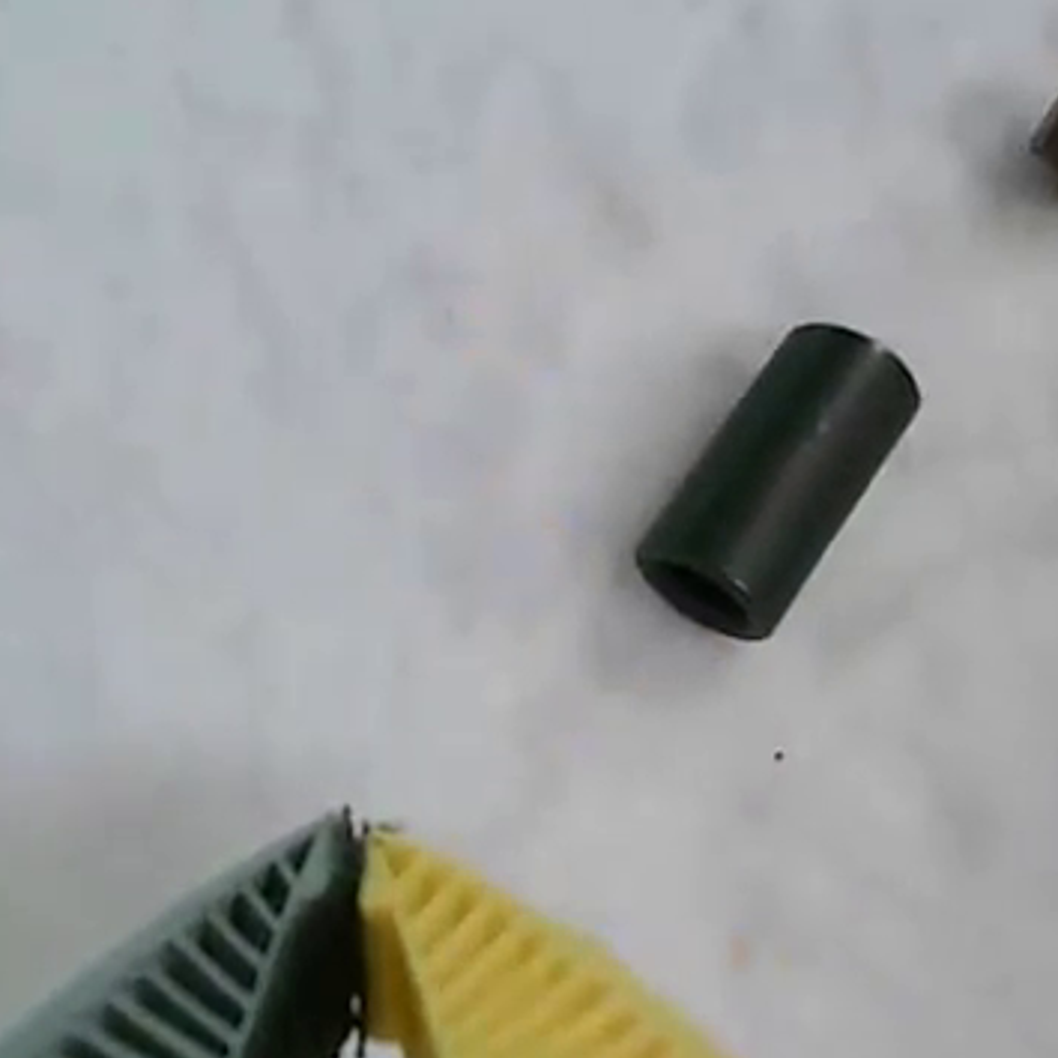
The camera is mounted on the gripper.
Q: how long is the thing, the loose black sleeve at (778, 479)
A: That's around 4 centimetres.
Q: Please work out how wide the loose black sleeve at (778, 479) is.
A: Looks like 2 centimetres.
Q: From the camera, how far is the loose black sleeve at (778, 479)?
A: That's 15 centimetres.
